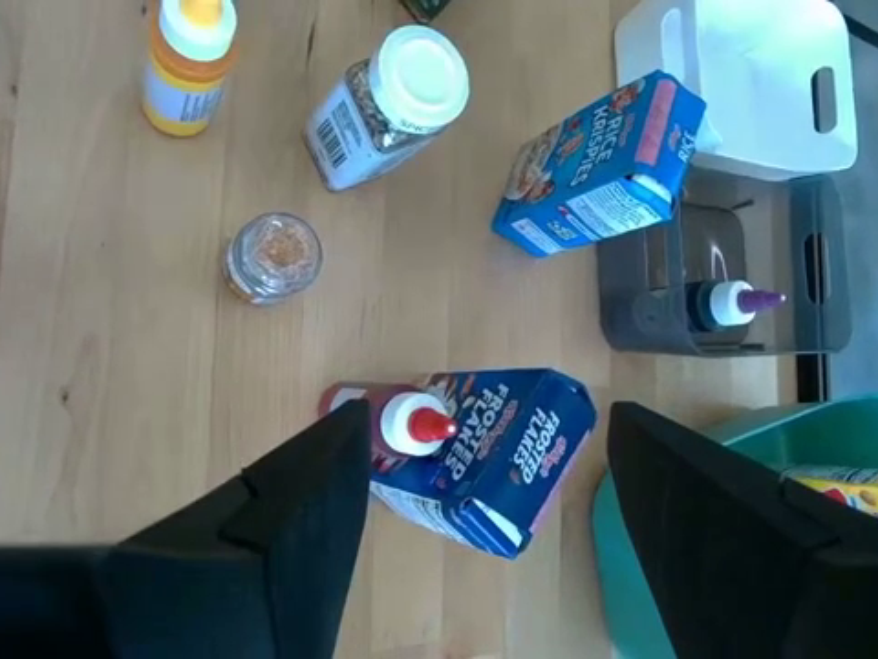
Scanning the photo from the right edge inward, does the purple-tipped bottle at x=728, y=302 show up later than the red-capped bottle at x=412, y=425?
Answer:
No.
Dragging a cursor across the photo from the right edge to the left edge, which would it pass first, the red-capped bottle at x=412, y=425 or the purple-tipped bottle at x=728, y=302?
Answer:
The purple-tipped bottle.
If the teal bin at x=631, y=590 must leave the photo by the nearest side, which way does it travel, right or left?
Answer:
Right.
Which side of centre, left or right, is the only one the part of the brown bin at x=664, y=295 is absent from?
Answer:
Left.
